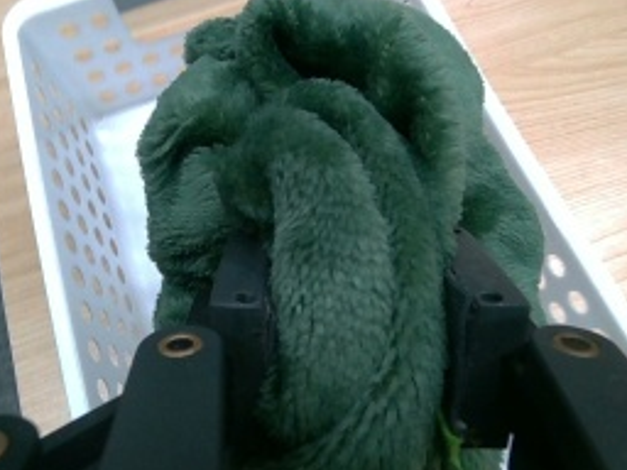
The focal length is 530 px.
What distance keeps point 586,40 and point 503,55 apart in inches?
1.88

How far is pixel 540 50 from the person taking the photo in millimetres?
297

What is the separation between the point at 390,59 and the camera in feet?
0.270

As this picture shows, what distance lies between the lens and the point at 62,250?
0.587 ft

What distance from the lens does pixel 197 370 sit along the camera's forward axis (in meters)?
0.065

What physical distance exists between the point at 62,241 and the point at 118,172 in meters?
0.093

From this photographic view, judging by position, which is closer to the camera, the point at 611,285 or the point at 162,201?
the point at 162,201

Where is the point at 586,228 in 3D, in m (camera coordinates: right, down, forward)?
(0.130, -0.003, 0.259)

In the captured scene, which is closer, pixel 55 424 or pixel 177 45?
pixel 55 424

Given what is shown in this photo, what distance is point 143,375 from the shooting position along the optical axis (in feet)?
0.207

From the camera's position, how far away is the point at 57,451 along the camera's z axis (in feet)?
0.209

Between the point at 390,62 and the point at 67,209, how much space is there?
15.8cm

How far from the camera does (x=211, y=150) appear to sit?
94 millimetres

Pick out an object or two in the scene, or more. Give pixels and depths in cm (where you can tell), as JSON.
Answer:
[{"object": "green plush cloth", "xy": [334, 219]}, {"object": "white basket", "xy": [57, 167], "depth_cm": 20.4}]

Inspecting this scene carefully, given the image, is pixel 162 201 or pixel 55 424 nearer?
pixel 162 201

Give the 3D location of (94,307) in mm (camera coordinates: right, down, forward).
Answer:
(-80, 26, 190)

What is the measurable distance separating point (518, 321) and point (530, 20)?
28.2cm

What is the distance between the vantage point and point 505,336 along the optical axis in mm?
75
